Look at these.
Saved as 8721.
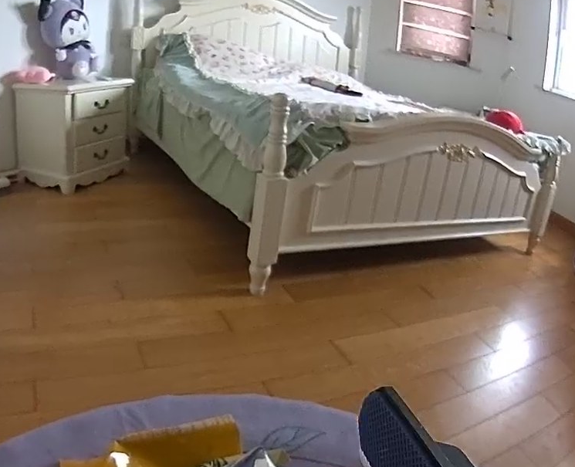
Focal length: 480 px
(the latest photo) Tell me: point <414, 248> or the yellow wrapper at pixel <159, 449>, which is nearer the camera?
the yellow wrapper at pixel <159, 449>
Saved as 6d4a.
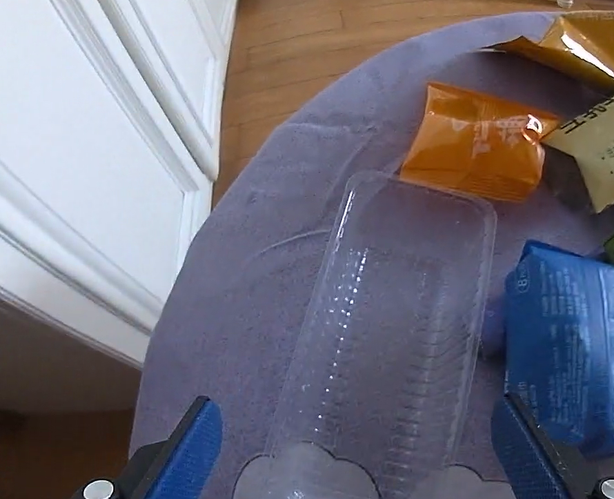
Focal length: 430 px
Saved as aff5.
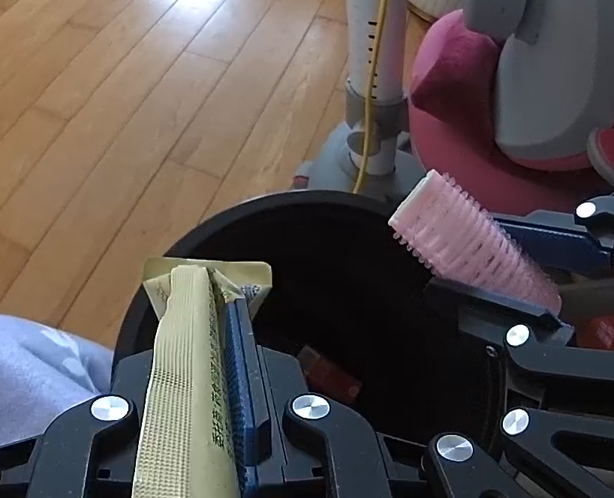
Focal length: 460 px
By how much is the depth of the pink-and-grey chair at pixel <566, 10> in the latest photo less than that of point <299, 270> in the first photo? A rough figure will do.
5 feet
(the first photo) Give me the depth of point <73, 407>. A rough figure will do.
3 feet
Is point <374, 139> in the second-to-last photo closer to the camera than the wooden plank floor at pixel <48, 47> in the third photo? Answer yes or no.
yes
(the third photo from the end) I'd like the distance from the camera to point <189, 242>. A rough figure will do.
6 feet
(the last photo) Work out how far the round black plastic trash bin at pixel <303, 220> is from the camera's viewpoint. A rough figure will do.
1 foot
